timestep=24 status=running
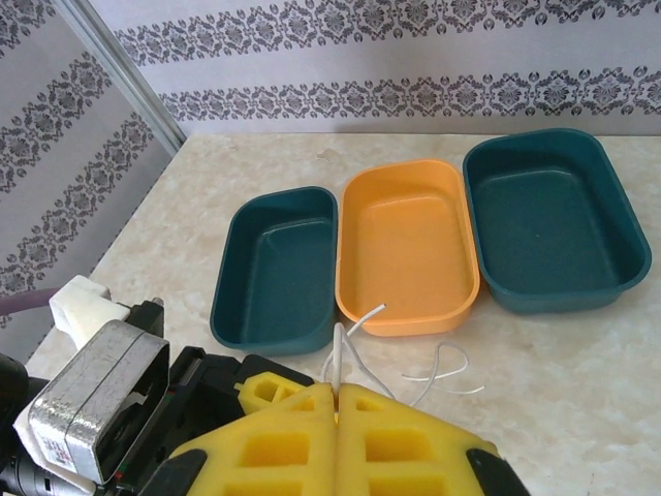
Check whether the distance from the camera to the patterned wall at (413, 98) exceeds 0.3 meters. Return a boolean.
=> True
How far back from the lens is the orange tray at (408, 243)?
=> 0.566 meters.
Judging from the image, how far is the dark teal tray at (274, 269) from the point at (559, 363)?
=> 0.387 meters.
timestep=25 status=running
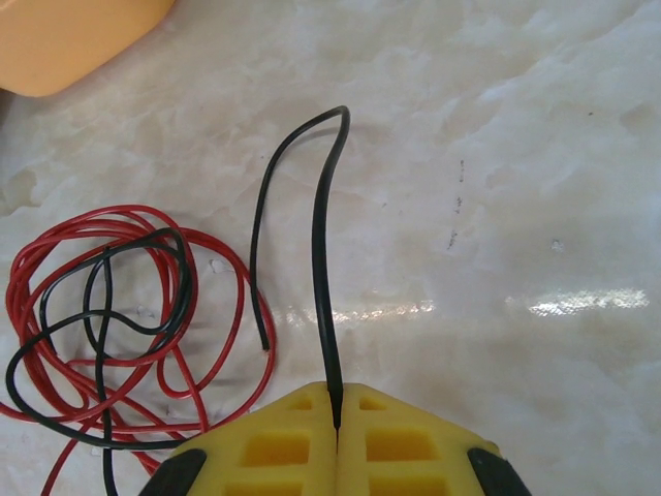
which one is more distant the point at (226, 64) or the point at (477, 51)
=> The point at (226, 64).
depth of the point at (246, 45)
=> 0.215 meters.
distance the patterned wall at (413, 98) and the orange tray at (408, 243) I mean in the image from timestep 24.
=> 0.243 meters.
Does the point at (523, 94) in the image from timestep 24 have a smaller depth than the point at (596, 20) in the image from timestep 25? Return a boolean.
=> False
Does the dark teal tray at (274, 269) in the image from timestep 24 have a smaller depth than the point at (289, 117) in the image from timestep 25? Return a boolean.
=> False
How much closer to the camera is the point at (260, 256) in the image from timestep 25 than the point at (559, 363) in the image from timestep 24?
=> 0.229 meters.
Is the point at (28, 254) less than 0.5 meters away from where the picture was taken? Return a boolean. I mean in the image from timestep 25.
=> True
